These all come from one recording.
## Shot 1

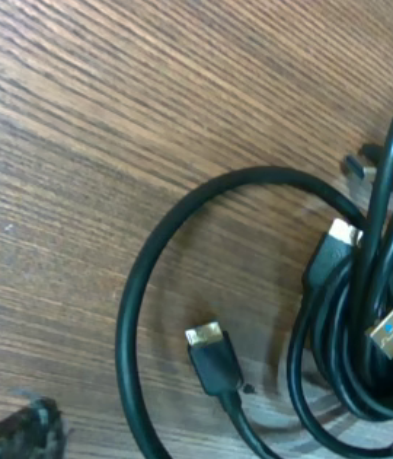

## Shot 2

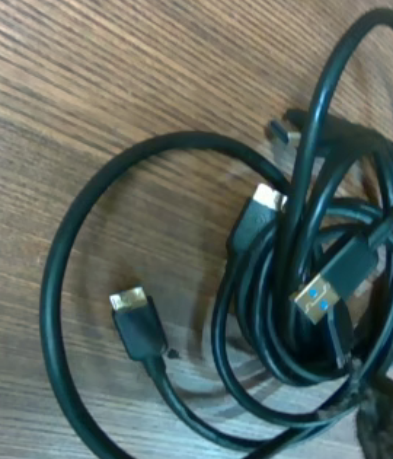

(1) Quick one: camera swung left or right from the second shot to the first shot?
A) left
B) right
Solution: A
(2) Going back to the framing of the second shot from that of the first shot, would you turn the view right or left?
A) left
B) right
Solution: B
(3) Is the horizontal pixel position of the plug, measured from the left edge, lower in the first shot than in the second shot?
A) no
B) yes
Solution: A
